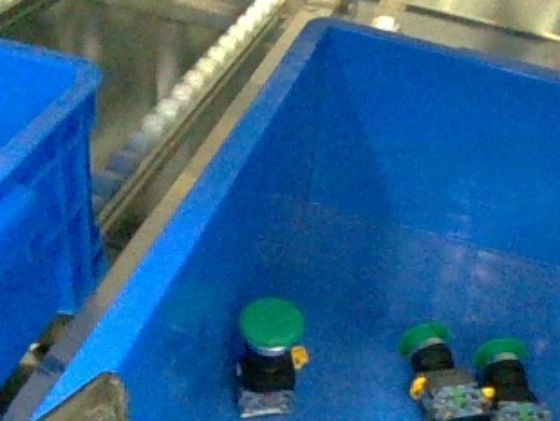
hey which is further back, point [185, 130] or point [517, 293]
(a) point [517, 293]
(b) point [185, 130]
(b) point [185, 130]
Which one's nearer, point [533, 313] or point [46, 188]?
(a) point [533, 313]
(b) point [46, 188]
(b) point [46, 188]
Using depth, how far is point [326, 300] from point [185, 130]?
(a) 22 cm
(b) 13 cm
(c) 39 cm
(a) 22 cm
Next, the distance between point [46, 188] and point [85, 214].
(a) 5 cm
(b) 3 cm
(a) 5 cm
